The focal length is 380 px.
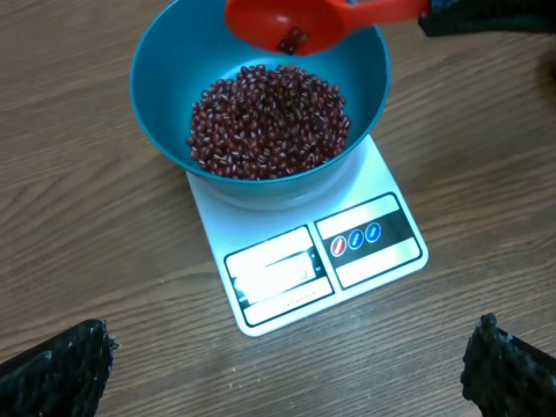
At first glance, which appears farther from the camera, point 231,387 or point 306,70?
point 306,70

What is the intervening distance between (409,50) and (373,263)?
22.5 cm

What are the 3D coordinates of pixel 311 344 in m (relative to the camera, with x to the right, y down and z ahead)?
(0.024, 0.100, 0.276)

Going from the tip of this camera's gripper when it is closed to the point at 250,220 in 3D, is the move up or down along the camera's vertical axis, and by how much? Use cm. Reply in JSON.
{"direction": "up", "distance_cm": 2.5}

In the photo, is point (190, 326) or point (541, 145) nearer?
point (190, 326)

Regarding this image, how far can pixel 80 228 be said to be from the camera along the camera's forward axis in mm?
321

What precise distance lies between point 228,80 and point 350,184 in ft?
0.431

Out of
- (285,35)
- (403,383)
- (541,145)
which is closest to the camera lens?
(285,35)

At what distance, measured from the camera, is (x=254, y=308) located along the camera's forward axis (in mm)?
272

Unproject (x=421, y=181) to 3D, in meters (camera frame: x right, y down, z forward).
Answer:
(0.122, -0.023, 0.316)

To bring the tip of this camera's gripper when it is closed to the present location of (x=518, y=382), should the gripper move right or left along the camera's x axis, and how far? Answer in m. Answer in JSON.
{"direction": "right", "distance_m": 0.045}

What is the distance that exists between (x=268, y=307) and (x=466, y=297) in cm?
15.1

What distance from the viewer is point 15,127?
363 mm

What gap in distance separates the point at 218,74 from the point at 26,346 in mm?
258

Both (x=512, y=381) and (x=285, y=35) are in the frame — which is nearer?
(x=512, y=381)

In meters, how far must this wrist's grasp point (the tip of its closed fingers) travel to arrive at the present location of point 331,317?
0.196

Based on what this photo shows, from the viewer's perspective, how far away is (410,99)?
34.6 cm

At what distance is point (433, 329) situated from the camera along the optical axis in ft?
0.897

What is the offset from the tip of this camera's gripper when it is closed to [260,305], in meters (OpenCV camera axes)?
(-0.016, 0.036, 0.177)

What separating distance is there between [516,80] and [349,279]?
0.842 ft

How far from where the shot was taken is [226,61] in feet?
1.024

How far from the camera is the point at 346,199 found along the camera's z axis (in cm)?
29.1

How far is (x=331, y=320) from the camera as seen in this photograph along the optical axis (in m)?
0.281

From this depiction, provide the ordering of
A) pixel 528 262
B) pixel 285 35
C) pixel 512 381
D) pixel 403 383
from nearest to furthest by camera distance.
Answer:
pixel 512 381 < pixel 285 35 < pixel 403 383 < pixel 528 262

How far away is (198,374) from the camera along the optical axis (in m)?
0.274

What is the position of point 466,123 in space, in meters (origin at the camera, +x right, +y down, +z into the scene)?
(0.171, -0.077, 0.333)

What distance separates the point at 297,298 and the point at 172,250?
11.0 cm
